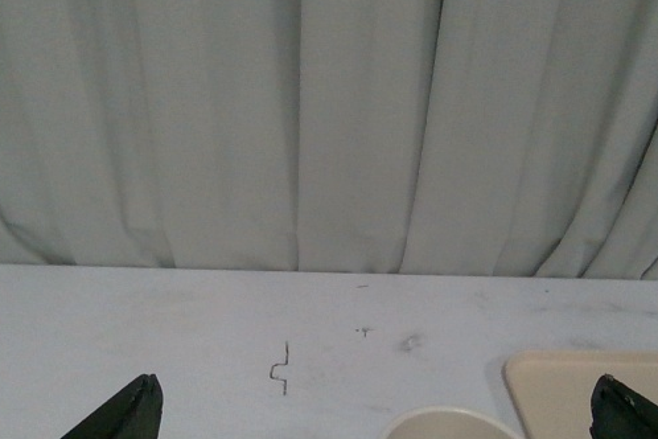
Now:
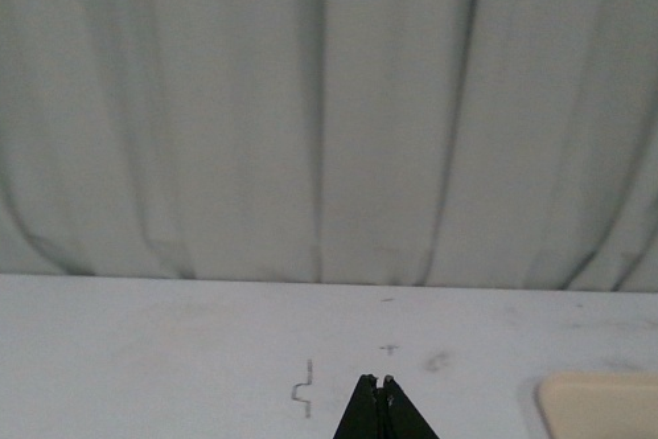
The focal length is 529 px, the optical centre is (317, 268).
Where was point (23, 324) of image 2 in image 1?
[2, 311]
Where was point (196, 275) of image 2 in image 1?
[175, 264]
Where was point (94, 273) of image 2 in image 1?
[74, 261]
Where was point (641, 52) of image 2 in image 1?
[598, 46]
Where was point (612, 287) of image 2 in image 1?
[577, 274]
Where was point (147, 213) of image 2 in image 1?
[127, 201]
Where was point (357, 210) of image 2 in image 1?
[332, 198]
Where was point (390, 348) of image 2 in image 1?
[365, 330]
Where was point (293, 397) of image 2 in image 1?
[271, 376]
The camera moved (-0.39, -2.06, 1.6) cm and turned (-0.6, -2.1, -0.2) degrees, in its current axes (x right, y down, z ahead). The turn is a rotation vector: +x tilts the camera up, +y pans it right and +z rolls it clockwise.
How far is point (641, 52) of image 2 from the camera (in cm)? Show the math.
Same point in image 1: (598, 46)
Lens distortion: small
Corrected for the turn = (598, 46) rotated by (0.6, 2.1, 0.2) degrees = (626, 36)
Shift in y = 36 - 52 = -16 px
Pixels from centre = 36 - 268 = -232 px
Depth = (focal length · move down - pixels from centre · move ahead) / shift = (529 · (-2.06) - (-232) · 1.6) / (-16) = (-1089.74 - (-371.2)) / (-16) = -718.54 / (-16) = 44.9 cm
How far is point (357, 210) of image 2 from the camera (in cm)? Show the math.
Same point in image 1: (332, 198)
Lens distortion: small
Corrected for the turn = (332, 198) rotated by (0.6, 2.1, 0.2) degrees = (352, 192)
Shift in y = 192 - 210 = -18 px
Pixels from centre = 192 - 268 = -76 px
Depth = (focal length · move down - pixels from centre · move ahead) / shift = (529 · (-2.06) - (-76) · 1.6) / (-18) = (-1089.74 - (-121.6)) / (-18) = -968.14 / (-18) = 53.8 cm
